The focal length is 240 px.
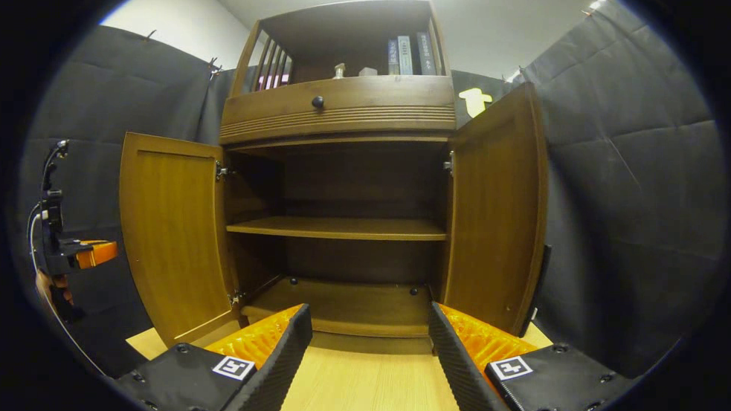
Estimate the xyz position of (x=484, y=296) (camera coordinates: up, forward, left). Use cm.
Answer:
(-13.9, 27.3, -16.0)

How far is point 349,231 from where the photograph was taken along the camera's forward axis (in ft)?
1.67

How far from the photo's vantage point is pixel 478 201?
32.7cm

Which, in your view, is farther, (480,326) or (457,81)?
(457,81)

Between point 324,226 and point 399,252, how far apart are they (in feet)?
1.30

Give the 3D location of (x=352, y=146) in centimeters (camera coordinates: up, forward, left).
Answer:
(16.0, 55.1, 3.0)

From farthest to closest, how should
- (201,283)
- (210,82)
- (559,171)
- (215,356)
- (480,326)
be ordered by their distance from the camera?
1. (210,82)
2. (559,171)
3. (201,283)
4. (480,326)
5. (215,356)

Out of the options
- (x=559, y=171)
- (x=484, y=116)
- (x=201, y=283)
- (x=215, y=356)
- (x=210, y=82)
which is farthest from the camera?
(x=210, y=82)

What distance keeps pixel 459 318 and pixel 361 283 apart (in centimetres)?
79.0

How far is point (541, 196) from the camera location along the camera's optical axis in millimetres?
166

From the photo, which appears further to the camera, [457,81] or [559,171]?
[457,81]

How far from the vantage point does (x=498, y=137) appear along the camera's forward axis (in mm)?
243

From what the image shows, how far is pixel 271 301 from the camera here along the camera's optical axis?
634mm

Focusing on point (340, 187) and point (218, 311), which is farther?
point (340, 187)

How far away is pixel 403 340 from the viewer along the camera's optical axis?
1.976ft

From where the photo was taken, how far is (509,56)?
1150 millimetres

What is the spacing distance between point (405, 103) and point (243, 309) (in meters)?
0.72

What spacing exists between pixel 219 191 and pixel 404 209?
0.58 metres

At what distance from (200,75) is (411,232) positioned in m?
1.51

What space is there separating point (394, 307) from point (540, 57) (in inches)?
57.09

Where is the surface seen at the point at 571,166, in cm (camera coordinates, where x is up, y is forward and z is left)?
(18.0, 68.3, -82.2)

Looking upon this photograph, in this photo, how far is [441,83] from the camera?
1.463ft

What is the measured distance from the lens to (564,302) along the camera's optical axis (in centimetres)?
65.1
